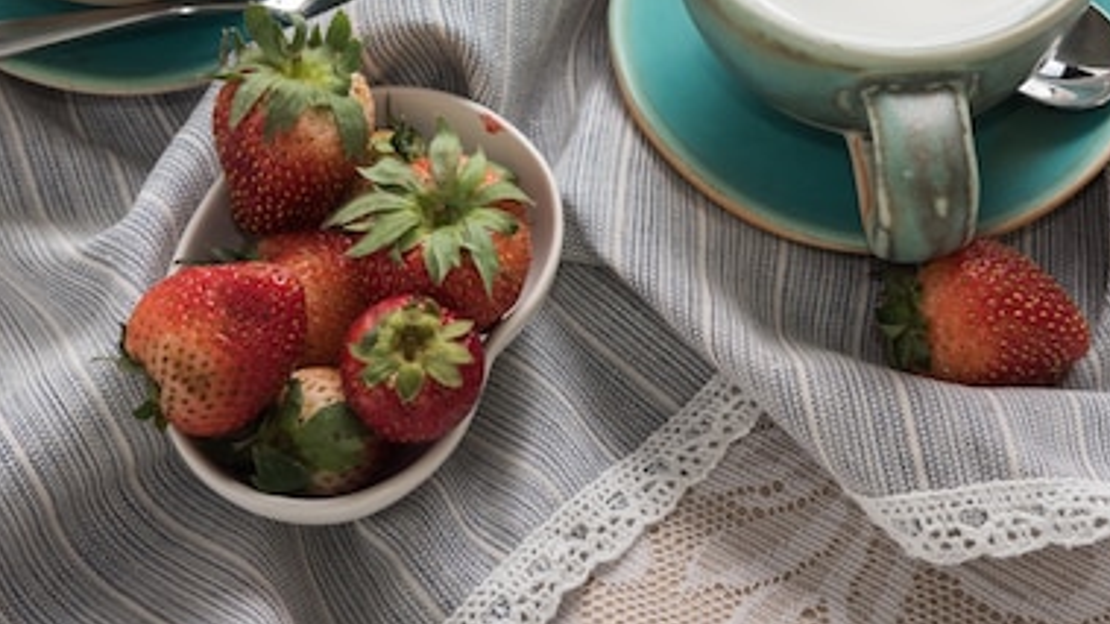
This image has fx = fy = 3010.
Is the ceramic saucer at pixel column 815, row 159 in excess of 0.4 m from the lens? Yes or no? yes
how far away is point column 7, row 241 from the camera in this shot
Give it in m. 0.733 m
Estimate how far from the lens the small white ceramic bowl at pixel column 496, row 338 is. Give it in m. 0.681 m
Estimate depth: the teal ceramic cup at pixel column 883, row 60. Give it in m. 0.658 m
